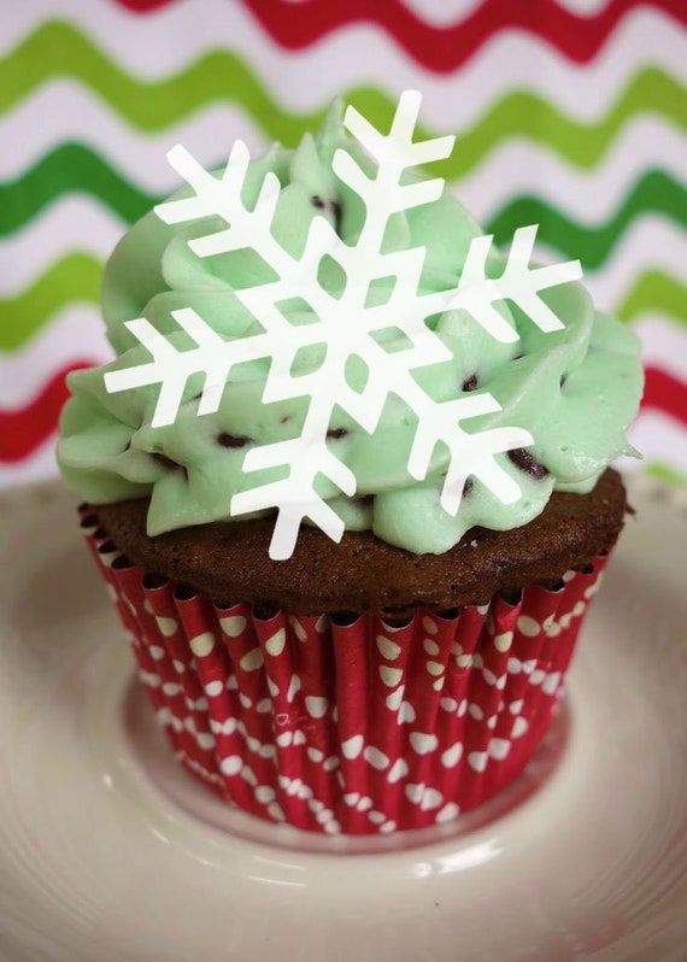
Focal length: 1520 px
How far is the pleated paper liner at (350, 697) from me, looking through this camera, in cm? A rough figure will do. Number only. 19
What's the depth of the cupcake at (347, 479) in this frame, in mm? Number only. 177
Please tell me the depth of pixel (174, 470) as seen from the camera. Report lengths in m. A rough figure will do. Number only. 0.19
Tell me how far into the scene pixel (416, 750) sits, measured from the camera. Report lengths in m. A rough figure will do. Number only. 0.20
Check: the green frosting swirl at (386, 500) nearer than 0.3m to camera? Yes.
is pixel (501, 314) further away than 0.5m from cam No.
